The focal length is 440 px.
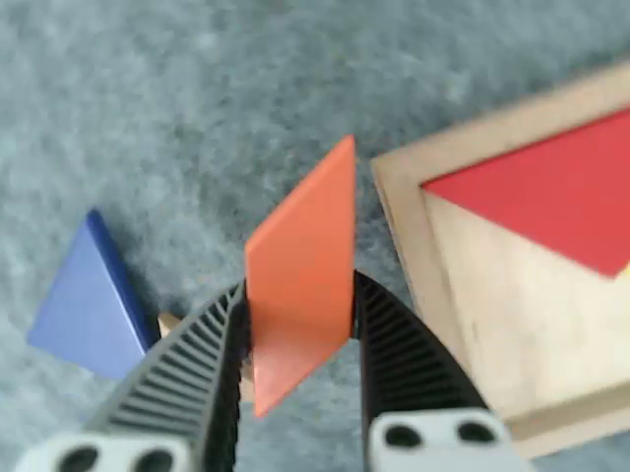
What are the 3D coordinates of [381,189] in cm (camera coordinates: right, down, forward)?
(1.9, -1.4, 12.6)

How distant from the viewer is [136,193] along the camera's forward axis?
131 mm

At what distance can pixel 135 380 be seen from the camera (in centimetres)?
8.7

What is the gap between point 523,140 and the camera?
0.398 feet

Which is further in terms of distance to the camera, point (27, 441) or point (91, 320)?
point (27, 441)

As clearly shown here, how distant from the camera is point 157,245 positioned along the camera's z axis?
136 millimetres

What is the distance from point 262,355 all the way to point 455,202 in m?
0.068

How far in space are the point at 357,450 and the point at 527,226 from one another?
102 millimetres

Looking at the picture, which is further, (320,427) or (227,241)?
(320,427)

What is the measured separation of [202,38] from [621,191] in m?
0.123

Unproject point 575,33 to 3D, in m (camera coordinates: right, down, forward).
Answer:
(0.071, -0.056, 0.121)

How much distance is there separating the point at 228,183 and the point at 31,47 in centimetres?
6.2

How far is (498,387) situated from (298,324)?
87mm

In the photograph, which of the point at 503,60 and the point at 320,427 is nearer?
the point at 503,60

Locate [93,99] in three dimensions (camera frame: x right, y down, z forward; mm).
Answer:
(-60, -38, 122)

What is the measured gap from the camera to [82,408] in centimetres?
15.5

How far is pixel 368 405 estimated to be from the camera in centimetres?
8.4

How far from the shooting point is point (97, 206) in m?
0.132

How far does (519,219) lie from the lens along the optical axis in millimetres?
127

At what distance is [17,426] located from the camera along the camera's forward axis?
157 mm
